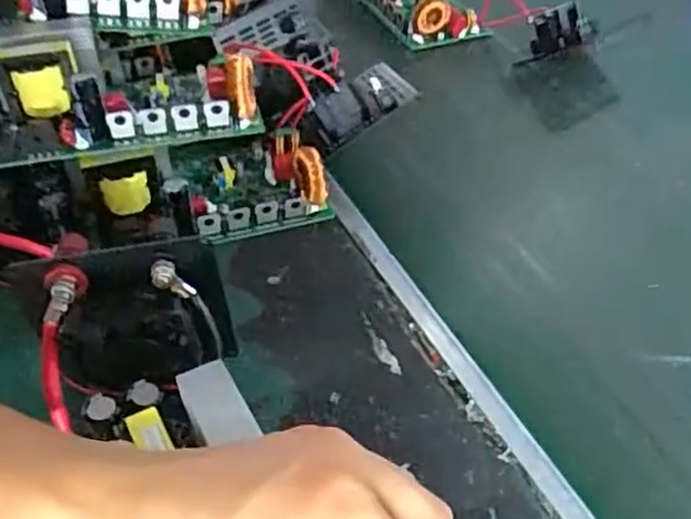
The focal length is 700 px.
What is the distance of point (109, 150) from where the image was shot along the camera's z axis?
1.487 ft

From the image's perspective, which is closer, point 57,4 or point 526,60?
point 57,4

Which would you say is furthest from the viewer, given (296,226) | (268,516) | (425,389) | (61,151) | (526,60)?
(526,60)

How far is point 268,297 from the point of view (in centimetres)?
44.7

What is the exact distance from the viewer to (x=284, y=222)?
49.1 cm

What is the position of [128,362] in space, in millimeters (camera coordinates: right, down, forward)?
(-110, 53, 351)

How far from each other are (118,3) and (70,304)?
0.846 ft

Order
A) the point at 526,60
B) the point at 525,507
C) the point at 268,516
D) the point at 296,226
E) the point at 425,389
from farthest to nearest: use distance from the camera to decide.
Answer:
the point at 526,60
the point at 296,226
the point at 425,389
the point at 525,507
the point at 268,516

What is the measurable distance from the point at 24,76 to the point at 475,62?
0.420 metres

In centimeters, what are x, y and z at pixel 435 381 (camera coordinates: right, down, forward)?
(5.2, 7.2, 40.6)

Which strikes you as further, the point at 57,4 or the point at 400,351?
the point at 57,4

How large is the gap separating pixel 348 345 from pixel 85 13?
29.9 cm

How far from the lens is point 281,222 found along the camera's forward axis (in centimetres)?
49.0

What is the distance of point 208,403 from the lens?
1.081 ft

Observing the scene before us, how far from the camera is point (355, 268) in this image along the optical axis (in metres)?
0.468

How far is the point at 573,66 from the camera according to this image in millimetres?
670

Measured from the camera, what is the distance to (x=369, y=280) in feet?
1.511

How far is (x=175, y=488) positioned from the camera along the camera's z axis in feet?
0.746

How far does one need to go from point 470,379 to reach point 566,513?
3.67 inches

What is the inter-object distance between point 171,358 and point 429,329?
16.2 cm

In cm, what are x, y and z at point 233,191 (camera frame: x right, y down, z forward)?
(-8.1, -4.7, 51.2)

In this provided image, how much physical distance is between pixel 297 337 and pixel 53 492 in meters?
0.212

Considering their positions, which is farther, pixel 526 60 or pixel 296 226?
pixel 526 60
